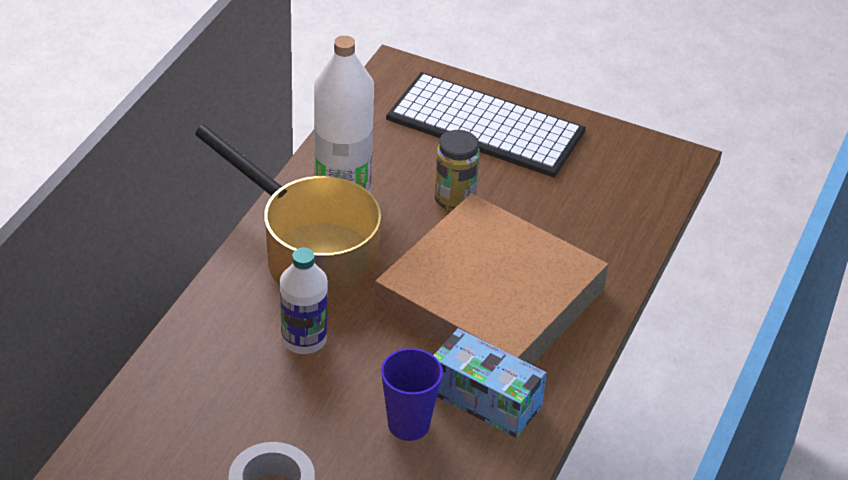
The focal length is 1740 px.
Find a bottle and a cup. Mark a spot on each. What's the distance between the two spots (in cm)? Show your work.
Bottle: pixel (344, 117), depth ≈ 253.8 cm
Cup: pixel (410, 391), depth ≈ 238.5 cm
Offset across the image ≈ 39.9 cm
Depth offset = 253.8 - 238.5 = 15.3 cm
Straight-line distance = √(offset across the image² + depth offset²) = √(39.9² + 15.3²) = 42.7 cm
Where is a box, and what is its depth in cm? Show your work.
Location: (489, 383)
Opposite edges: (437, 358), (539, 409)
Size in pixels = √((539 - 437)² + (409 - 358)²) = 114 px
Physical size ≈ 15.8 cm
Distance from the camera = focal length · physical size / size in pixels = 1740 · 15.8 / 114 = 241.2 cm
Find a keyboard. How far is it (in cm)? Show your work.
Location: (489, 122)
Opposite edges: (401, 96), (571, 152)
Size in pixels = √((571 - 401)² + (152 - 96)²) = 179 px
Physical size ≈ 30.1 cm
Distance from the camera = focal length · physical size / size in pixels = 1740 · 30.1 / 179 = 292.6 cm
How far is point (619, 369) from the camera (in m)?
3.32
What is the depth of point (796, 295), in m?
2.05
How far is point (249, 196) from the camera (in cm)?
316.3
